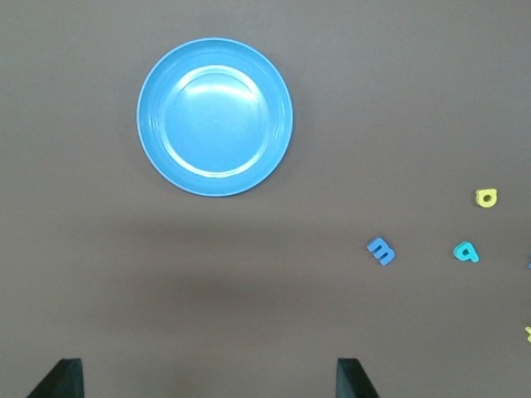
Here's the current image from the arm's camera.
Prompt: What advance is still needed to bring the fingertips level with the blue plate at pixel (214,111) in meters? Reply in plain English.
Response: Close to 0.408m.

Prompt: Robot, how far up or down in your own frame do you need to shift to line up with the blue plate at pixel (214,111) in meters? Reply in plain English.
Response: Should be 0.149m up.

